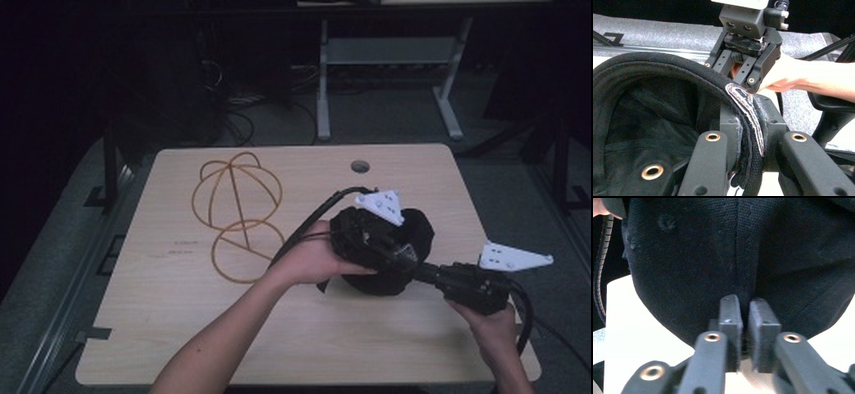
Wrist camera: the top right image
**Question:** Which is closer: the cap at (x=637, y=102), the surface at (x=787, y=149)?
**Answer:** the surface at (x=787, y=149)

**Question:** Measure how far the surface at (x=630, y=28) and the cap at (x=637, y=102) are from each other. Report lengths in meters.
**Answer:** roughly 1.508m

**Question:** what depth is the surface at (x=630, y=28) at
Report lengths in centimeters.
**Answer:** roughly 141.0cm

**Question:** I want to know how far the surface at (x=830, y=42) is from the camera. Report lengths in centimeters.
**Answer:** roughly 162.7cm

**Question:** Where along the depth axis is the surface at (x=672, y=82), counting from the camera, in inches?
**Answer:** roughly 6.0in

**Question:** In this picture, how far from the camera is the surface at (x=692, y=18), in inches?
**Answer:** roughly 52.9in

